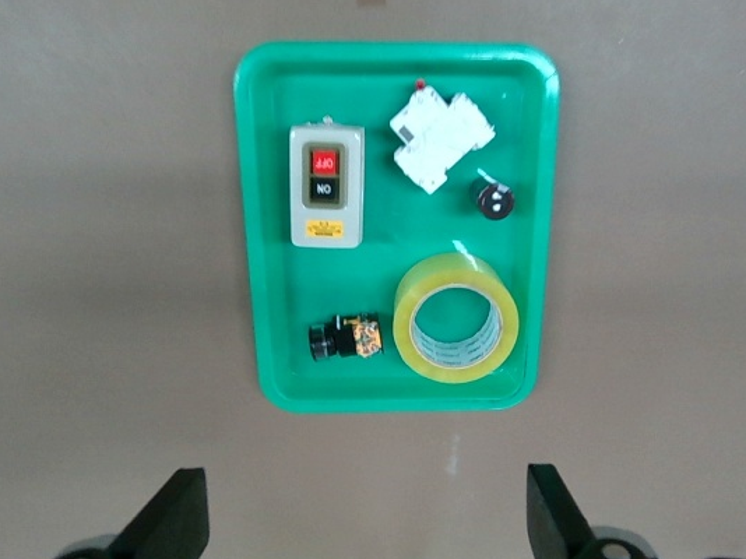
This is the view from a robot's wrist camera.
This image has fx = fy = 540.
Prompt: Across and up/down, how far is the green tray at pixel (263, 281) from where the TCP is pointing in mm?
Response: Left by 115 millimetres, then up by 26 millimetres

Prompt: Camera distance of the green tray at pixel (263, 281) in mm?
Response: 480 millimetres

